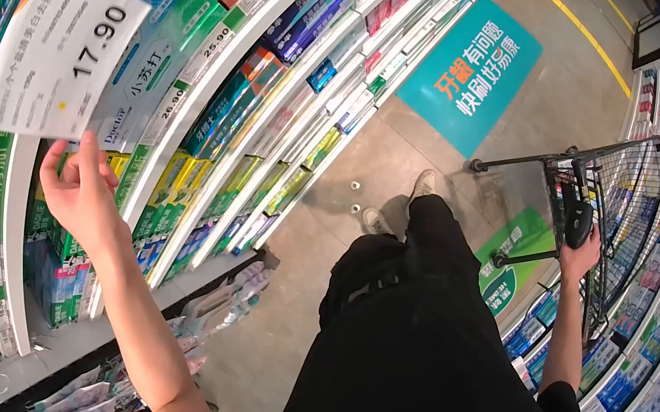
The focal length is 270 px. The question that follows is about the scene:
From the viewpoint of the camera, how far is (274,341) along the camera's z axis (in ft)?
5.186

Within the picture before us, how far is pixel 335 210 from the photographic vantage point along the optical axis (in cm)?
139.1

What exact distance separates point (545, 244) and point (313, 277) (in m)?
1.413

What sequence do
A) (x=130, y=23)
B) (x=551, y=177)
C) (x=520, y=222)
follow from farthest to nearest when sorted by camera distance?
(x=520, y=222) > (x=551, y=177) > (x=130, y=23)

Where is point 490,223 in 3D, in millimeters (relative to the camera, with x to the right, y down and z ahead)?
(848, 85, 1256)

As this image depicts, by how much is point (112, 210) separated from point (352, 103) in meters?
0.980

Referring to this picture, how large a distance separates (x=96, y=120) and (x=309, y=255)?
133.2 centimetres

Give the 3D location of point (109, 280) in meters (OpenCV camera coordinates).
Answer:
(-0.192, 0.065, 0.175)

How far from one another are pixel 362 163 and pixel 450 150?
477mm

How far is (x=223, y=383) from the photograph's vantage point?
1.700m

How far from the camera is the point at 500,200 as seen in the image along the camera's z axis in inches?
49.03

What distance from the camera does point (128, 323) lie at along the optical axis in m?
0.190

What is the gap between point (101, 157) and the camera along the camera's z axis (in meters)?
0.191

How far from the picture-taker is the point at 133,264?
203 mm

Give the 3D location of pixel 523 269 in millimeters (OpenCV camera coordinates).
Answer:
(1140, 350, 1273)

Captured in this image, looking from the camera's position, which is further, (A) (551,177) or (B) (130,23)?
(A) (551,177)

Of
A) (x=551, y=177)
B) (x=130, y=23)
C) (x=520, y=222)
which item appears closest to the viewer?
(x=130, y=23)

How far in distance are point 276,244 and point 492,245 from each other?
3.907 ft

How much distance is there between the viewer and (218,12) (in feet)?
0.820

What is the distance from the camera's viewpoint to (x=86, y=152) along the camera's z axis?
0.146 meters

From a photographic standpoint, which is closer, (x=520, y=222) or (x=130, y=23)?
(x=130, y=23)

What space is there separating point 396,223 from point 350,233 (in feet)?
0.812
